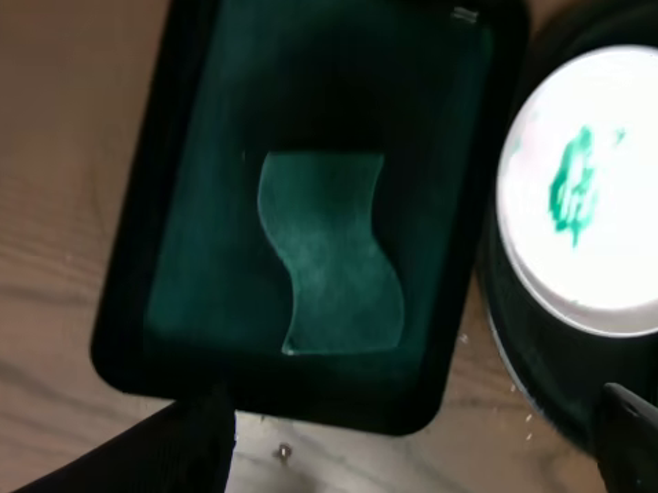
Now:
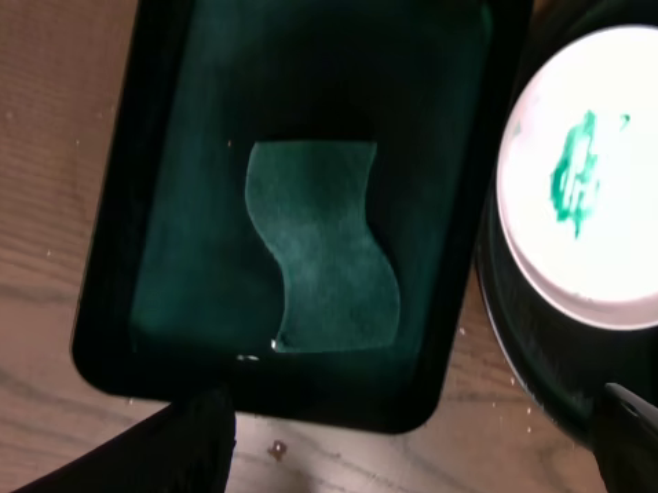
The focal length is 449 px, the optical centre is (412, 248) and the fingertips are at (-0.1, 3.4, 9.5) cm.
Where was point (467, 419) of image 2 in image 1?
[469, 424]
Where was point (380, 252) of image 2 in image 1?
[385, 259]
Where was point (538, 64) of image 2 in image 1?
[536, 82]
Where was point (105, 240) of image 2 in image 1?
[125, 244]
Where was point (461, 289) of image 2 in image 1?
[463, 297]
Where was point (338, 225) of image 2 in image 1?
[345, 233]
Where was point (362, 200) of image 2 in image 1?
[369, 210]
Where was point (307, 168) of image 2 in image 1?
[317, 179]
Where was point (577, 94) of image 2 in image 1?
[574, 110]
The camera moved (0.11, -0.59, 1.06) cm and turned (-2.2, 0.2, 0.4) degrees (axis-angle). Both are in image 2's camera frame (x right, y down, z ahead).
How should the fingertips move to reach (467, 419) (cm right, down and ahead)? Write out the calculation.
Same point in image 1: (469, 424)
Lens distortion: small
Without the rotation = (469, 424) rotated by (2.2, -0.2, -0.4) degrees = (468, 404)
Parallax in y = 404 - 419 = -15 px
Pixels from centre = 404 - 248 = 156 px
Depth = (focal length * move down - pixels from centre * move ahead) / parallax = (449 * (-0.59) - 156 * 1.06) / (-15) = (-264.91 - 165.36) / (-15) = -430.27 / (-15) = 28.7 cm
Right of the camera = (x - centre x) * depth / focal length = (467 - 412) * 28.7 / 449 = 3.5 cm
Down from the camera = (y - centre y) * depth / focal length = (419 - 248) * 28.7 / 449 = 10.9 cm
Offset = (right, down, depth) - fingertips = (3.5, 10.9, 28.7) - (-0.1, 3.4, 9.5) = (3.6, 7.5, 19.2) cm
Would the fingertips close on that exact spot? no
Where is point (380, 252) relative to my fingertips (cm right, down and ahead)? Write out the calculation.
Same point in image 1: (385, 259)
Lens distortion: small
Without the rotation = (385, 259) rotated by (2.2, -0.2, -0.4) degrees = (383, 242)
Parallax in y = 242 - 252 = -10 px
Pixels from centre = 242 - 248 = -6 px
Depth = (focal length * move down - pixels from centre * move ahead) / parallax = (449 * (-0.59) - (-6) * 1.06) / (-10) = (-264.91 - (-6.36)) / (-10) = -258.55 / (-10) = 25.9 cm
Right of the camera = (x - centre x) * depth / focal length = (380 - 412) * 25.9 / 449 = -1.8 cm
Down from the camera = (y - centre y) * depth / focal length = (252 - 248) * 25.9 / 449 = 0.2 cm
Offset = (right, down, depth) - fingertips = (-1.8, 0.2, 25.9) - (-0.1, 3.4, 9.5) = (-1.7, -3.2, 16.4) cm
Would the fingertips close on that exact spot? no
